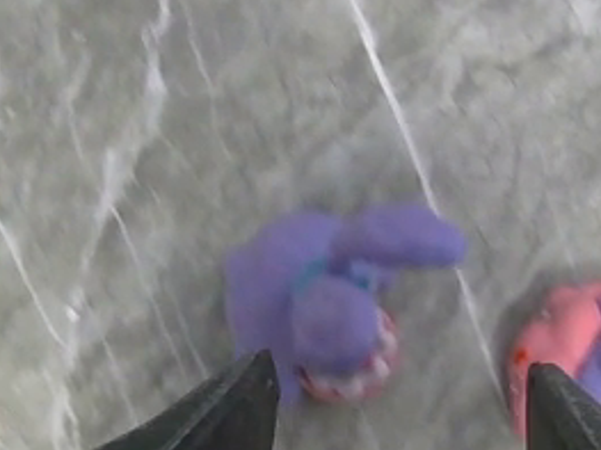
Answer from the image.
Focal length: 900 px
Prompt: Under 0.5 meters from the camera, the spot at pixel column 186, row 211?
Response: yes

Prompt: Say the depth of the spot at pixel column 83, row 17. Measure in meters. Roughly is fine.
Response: approximately 0.24 meters

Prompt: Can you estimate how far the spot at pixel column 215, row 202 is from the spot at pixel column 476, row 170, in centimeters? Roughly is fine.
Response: approximately 7 centimeters

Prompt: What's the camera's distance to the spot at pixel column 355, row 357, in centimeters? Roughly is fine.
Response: approximately 15 centimeters

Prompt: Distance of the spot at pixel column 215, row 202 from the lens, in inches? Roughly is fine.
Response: approximately 9 inches

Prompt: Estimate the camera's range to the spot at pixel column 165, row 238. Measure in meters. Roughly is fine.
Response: approximately 0.24 meters

